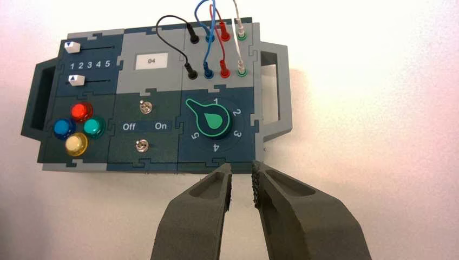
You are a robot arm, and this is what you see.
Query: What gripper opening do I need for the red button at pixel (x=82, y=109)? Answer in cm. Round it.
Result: 3 cm
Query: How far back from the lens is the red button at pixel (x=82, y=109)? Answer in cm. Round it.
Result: 32 cm
